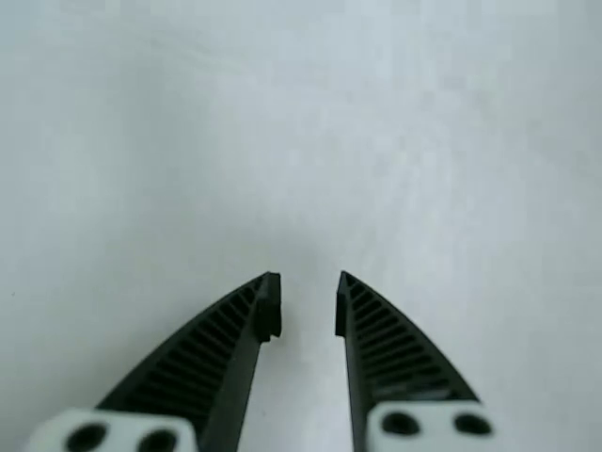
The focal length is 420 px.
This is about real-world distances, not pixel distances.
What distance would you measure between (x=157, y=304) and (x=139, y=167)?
63mm

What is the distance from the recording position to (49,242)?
19.0 centimetres

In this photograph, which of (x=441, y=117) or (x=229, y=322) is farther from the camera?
(x=441, y=117)

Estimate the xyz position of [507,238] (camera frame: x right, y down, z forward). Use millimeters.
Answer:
(79, 5, 163)

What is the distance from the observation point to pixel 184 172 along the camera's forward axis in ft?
0.62

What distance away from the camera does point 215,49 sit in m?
0.20

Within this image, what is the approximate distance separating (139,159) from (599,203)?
7.49 inches

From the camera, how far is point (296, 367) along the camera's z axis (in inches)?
6.56

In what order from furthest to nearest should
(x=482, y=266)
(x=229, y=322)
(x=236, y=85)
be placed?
(x=236, y=85) > (x=482, y=266) > (x=229, y=322)

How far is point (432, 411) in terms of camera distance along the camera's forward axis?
75 millimetres

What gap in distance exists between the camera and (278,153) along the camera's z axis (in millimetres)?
185

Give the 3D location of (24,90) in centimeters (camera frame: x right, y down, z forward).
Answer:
(-13.6, -6.6, 20.9)

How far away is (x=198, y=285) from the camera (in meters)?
0.18

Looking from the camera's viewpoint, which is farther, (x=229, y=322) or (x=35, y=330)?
(x=35, y=330)

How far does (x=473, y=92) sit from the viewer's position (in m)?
0.18

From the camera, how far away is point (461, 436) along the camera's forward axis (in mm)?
70

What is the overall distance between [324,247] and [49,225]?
0.409 feet

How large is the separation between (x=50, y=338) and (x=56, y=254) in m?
0.04

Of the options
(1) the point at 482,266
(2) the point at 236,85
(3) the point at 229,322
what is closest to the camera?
(3) the point at 229,322

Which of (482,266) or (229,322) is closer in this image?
(229,322)

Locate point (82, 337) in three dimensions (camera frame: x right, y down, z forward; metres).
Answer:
(-0.092, 0.047, 0.180)

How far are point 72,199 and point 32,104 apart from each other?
2.18 inches

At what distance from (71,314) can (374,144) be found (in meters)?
0.15
